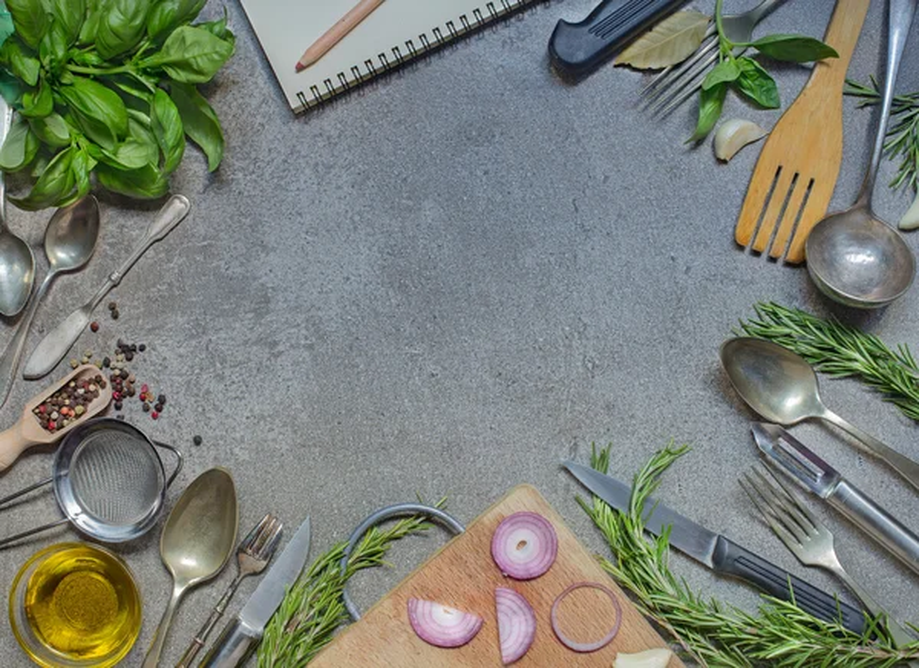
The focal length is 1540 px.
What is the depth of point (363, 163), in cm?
101.8
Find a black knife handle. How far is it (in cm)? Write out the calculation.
Pixel: (780, 584)
Edge pixels: (716, 550), (864, 625)
Size in the image = √((864 − 716)² + (625 − 550)²) = 166 px
Physical size ≈ 10.4 cm
Distance from the camera = focal length × physical size / size in the image = 1540 × 10.4 / 166 = 96.5 cm
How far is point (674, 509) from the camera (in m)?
0.983
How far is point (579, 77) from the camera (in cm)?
101.9
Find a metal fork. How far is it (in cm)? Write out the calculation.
Pixel: (809, 540)
Edge pixels: (748, 474), (918, 667)
Size in the image = √((918 − 748)² + (667 − 474)²) = 257 px
Physical size ≈ 16.3 cm
Distance from the camera = focal length × physical size / size in the image = 1540 × 16.3 / 257 = 97.7 cm
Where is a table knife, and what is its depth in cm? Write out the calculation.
Pixel: (722, 550)
Edge pixels: (562, 464), (863, 627)
Size in the image = √((863 − 562)² + (627 − 464)²) = 342 px
Physical size ≈ 21.4 cm
Distance from the camera = focal length × physical size / size in the image = 1540 × 21.4 / 342 = 96.4 cm
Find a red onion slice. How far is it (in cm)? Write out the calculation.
Pixel: (443, 624)
Edge pixels: (409, 613), (475, 633)
Size in the image = √((475 − 409)² + (633 − 613)²) = 69 px
Physical size ≈ 4.0 cm
Distance from the camera = focal length × physical size / size in the image = 1540 × 4.0 / 69 = 89.3 cm
